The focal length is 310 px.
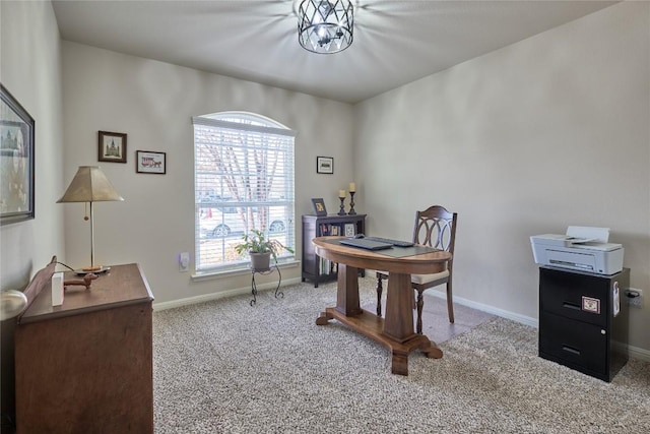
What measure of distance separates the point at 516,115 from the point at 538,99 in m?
0.20

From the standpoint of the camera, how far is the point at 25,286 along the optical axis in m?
1.44

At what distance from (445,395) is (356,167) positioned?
331cm

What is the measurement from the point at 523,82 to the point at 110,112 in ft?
12.2

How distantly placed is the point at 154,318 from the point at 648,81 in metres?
4.33

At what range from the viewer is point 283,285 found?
13.0ft

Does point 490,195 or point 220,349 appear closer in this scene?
point 220,349

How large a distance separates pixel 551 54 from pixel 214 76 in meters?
3.18

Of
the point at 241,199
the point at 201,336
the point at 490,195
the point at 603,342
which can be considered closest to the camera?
the point at 603,342

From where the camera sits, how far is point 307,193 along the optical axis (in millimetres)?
4195

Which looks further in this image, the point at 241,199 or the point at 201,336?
the point at 241,199

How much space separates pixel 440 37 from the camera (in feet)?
8.78

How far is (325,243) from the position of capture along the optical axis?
8.29 ft

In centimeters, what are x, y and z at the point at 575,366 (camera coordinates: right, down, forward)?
(164, 98, 206)

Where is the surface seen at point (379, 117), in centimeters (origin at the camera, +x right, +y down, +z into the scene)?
(73, -133, 421)

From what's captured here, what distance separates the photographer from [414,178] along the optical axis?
12.4ft

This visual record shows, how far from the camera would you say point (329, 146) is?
439 centimetres

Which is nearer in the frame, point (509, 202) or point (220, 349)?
point (220, 349)

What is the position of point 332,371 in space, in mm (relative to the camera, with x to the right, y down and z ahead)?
(50, 1007, 2051)

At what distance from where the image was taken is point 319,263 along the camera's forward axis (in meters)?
3.96

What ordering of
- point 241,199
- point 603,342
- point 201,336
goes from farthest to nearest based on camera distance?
1. point 241,199
2. point 201,336
3. point 603,342

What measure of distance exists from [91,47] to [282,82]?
181 cm

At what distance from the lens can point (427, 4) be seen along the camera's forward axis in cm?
222
